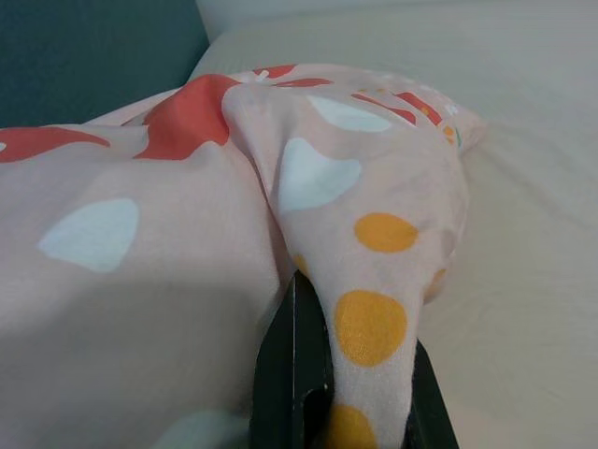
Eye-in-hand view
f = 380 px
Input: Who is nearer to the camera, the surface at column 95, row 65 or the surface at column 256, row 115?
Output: the surface at column 256, row 115
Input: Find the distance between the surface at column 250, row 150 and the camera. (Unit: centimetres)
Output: 12.3 cm
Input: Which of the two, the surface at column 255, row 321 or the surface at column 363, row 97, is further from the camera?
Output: the surface at column 363, row 97
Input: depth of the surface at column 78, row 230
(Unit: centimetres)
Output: 8.9 cm
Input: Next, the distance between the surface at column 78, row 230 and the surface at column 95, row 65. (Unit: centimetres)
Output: 46.2 cm
